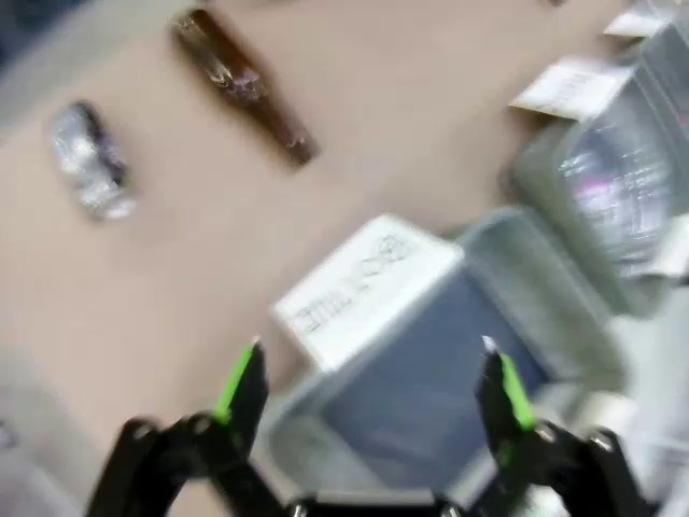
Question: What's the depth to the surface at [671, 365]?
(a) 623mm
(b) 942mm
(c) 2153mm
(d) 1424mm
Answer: (a)

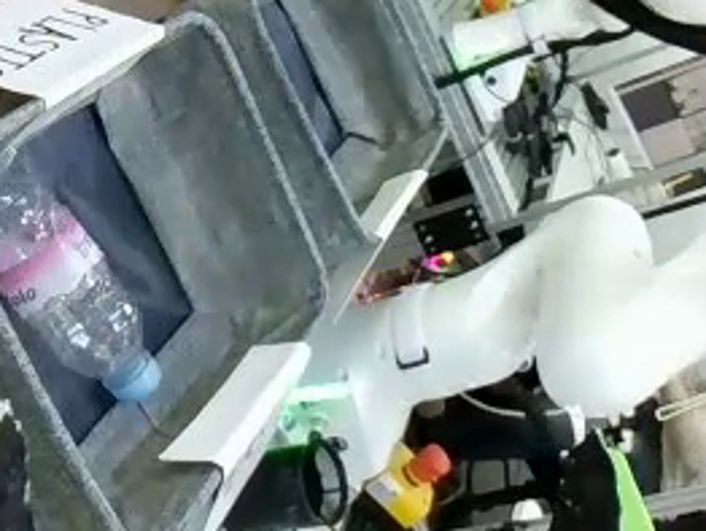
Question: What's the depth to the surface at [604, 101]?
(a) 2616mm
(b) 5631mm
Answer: (a)

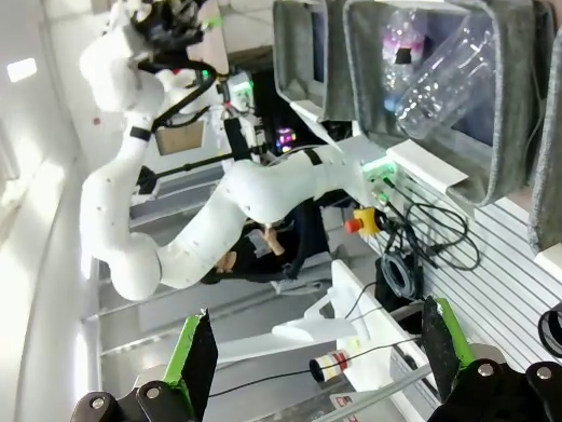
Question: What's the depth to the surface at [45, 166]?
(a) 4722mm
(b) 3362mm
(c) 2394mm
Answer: (b)

